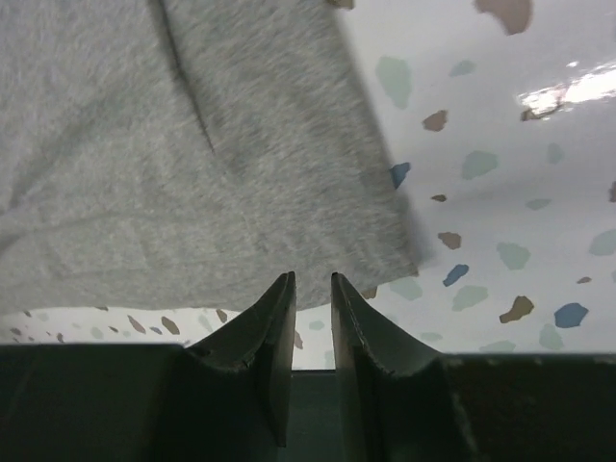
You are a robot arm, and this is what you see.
Relative to the end effector, the grey cloth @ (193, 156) falls on the left.
Ignoring sideways offset, the grey cloth is ahead of the fingertips along the gripper's pointing direction by 8 centimeters.
